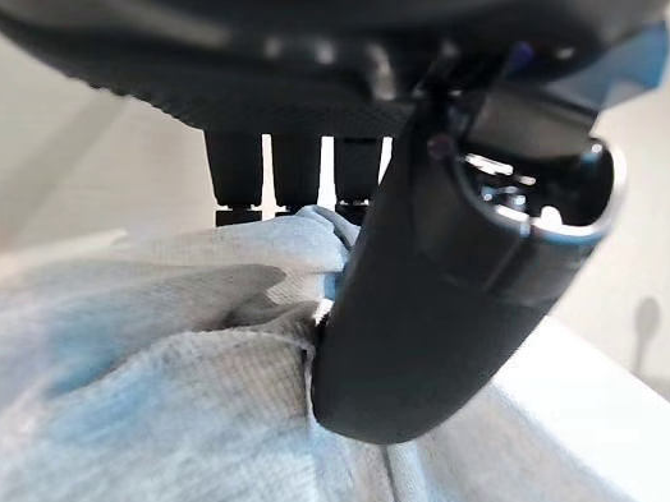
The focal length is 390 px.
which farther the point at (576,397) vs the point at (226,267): The point at (576,397)
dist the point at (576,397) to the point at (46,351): 148 mm
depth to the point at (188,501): 75 mm
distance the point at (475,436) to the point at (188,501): 79 mm
